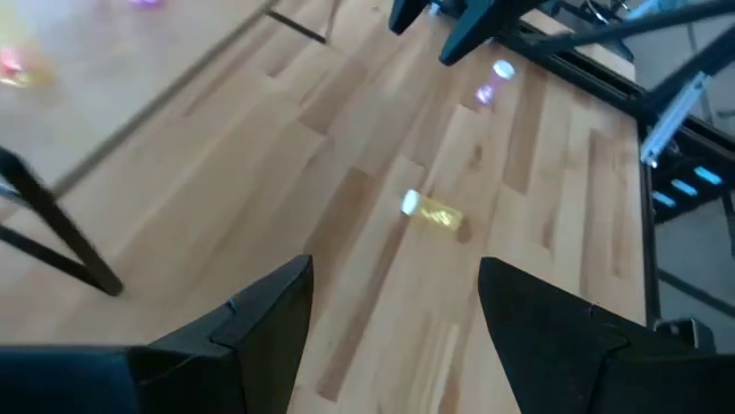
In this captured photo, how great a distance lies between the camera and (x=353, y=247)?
0.383 meters

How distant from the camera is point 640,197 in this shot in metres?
0.560

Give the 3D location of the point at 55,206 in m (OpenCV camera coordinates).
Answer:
(-0.162, -0.002, 0.189)

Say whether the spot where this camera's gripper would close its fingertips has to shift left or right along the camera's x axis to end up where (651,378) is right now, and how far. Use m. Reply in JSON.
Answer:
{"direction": "right", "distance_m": 0.029}

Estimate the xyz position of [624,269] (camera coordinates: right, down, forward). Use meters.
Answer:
(0.330, 0.077, 0.479)

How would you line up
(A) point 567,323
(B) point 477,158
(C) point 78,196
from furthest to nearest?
1. (B) point 477,158
2. (C) point 78,196
3. (A) point 567,323

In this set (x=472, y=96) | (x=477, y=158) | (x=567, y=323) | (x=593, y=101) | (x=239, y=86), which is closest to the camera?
(x=567, y=323)

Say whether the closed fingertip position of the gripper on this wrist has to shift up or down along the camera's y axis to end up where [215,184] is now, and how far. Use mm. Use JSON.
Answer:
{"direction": "up", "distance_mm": 44}

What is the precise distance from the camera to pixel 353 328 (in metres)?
0.345

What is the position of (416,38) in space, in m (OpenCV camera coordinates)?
(0.073, -0.270, 0.584)

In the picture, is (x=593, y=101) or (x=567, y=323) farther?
(x=593, y=101)

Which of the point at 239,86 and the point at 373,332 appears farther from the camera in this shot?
the point at 239,86

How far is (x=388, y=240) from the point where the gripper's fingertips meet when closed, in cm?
29.0

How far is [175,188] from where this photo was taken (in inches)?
14.06

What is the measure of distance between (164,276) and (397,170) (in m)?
0.268

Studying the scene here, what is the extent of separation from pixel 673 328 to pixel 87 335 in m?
0.568

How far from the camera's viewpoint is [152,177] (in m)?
0.355

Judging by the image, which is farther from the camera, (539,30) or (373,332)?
(539,30)

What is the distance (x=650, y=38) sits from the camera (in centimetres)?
270.3

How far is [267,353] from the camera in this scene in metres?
0.067

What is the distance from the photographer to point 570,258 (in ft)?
1.514

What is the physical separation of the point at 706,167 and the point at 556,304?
32.57 inches

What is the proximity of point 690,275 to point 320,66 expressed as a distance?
2.086 meters

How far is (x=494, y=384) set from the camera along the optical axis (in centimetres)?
35.8

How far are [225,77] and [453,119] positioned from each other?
0.984ft

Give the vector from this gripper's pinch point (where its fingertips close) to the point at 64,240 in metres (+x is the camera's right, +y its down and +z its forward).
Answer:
(-0.183, -0.001, 0.100)

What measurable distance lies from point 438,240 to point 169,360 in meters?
0.390
